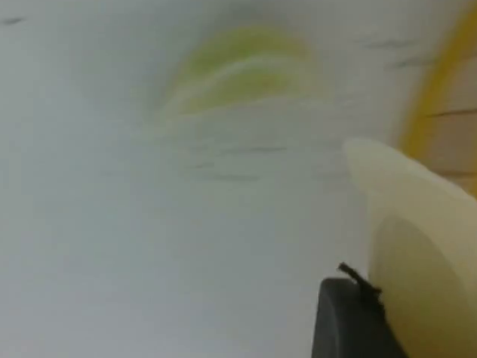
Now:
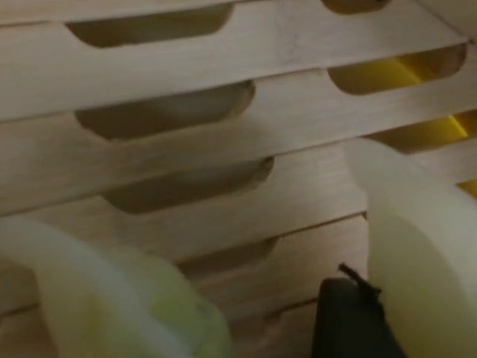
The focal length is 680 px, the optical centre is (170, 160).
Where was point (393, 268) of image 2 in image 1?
moved
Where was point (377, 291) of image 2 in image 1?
on the gripper
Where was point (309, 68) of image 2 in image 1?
out of view
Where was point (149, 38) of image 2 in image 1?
out of view
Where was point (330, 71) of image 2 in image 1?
out of view
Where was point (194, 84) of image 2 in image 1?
out of view
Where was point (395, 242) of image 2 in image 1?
moved
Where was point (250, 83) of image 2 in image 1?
out of view
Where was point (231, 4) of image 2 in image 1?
out of view
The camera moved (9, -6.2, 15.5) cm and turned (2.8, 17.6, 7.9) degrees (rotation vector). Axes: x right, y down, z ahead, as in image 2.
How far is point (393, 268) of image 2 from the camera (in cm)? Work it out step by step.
Match in image 1: it moved, so can't triangulate
Depth by eye ≈ 11.1 cm
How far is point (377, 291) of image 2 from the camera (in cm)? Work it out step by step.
Match in image 1: it moves with the camera, so can't triangulate
Depth by eye ≈ 11.1 cm
